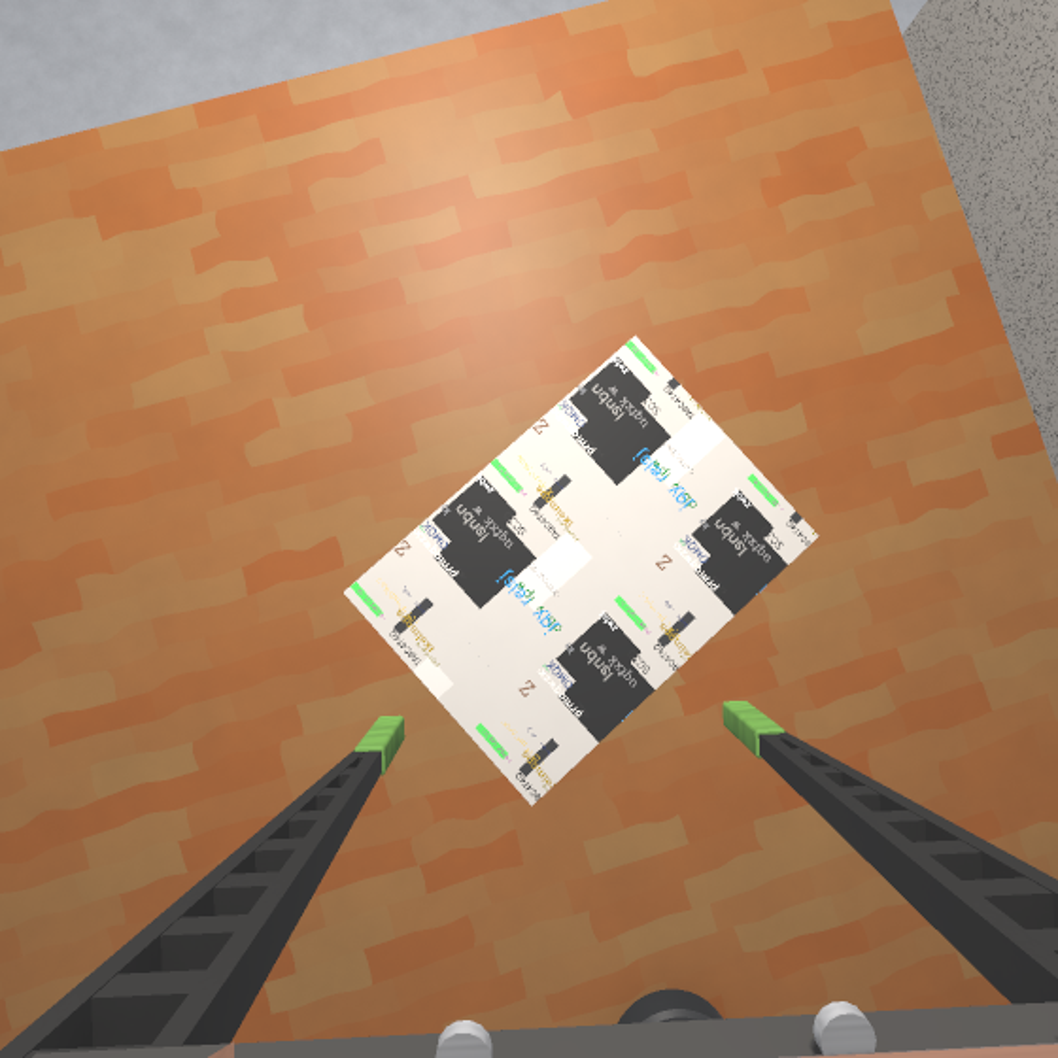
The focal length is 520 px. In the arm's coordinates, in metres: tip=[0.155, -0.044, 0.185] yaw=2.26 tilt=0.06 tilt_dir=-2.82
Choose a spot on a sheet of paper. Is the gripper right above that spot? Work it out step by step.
Sheet of paper: at (580, 569)
Where the gripper would land: (533, 622)
Offset right in the picture ≈ 0.038 m
Offset up in the picture ≈ 0.038 m
Picture right, in the arm's axes = (cos(yaw), sin(yaw)) = (cos(2.26), sin(2.26)) = (-0.636, 0.772)
Picture up, in the arm's axes = (-sin(yaw), cos(yaw)) = (-0.772, -0.636)
Move = offset right × picture right + offset up × picture up = 0.038 × (-0.636, 0.772) + 0.038 × (-0.772, -0.636) = (-0.054, 0.005) m
New position = tip + move = (0.155, -0.044) + (-0.054, 0.005) = (0.101, -0.039) m
Distance to move = √((-0.054)² + 0.005²) = 0.054 m
Lined up (within 0.02 m)? 0.054 ≥ 0.02, so no
